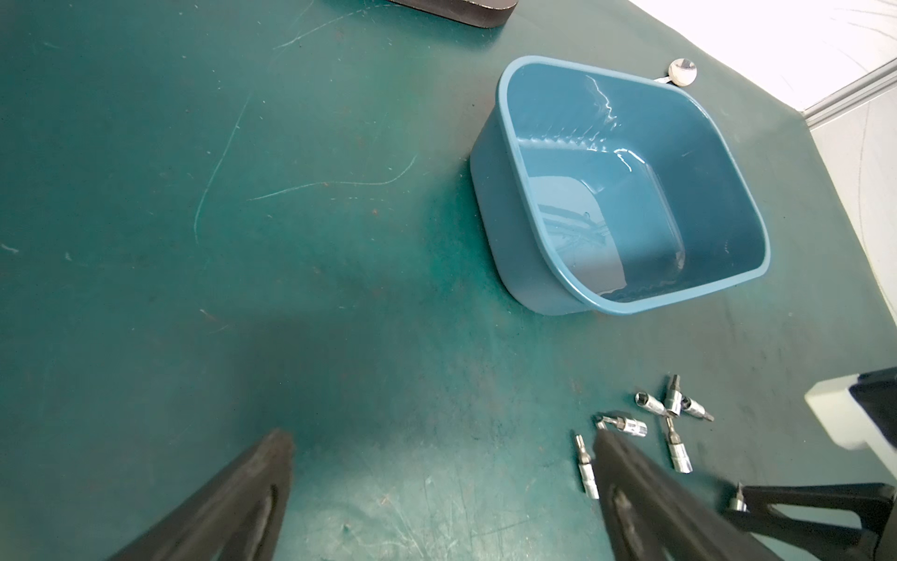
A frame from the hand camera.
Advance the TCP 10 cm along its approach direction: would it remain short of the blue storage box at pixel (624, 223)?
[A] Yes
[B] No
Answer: [A] Yes
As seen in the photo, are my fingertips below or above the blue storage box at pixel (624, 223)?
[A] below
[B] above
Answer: [A] below
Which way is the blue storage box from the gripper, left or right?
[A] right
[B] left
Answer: [A] right
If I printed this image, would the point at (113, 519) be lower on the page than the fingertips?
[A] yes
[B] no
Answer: [A] yes
